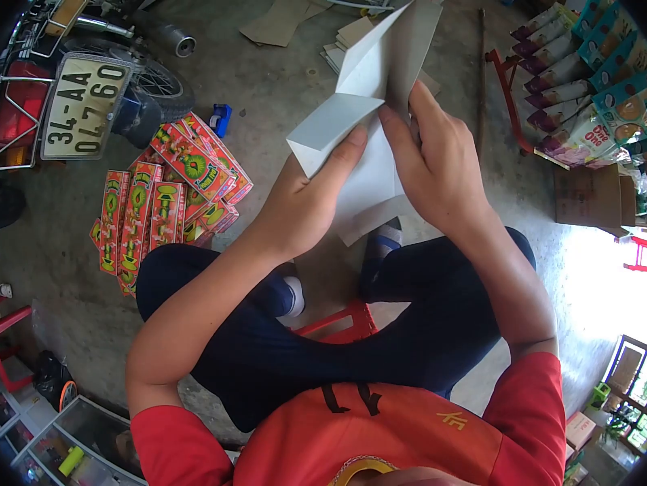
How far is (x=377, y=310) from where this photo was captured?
77.3 cm

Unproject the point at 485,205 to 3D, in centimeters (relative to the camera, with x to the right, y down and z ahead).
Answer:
(13.7, -3.2, 17.7)

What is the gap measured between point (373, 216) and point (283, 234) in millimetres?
241

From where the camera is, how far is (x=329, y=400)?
0.287 metres

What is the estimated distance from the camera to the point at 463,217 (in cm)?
17.7

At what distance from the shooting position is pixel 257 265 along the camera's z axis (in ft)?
0.650

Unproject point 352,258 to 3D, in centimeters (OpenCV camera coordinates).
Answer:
(8.9, 4.9, 76.5)

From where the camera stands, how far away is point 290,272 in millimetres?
671

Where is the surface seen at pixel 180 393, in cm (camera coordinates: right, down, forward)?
(-57.0, 59.9, 74.0)

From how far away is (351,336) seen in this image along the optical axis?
0.566 metres

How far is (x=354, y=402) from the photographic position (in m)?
0.271

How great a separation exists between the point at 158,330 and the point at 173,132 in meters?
0.528

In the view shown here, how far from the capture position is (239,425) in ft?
1.063

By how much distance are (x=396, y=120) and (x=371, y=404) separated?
1.011 feet

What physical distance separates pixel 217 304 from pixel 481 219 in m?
0.239

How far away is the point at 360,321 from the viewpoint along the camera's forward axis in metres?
0.620
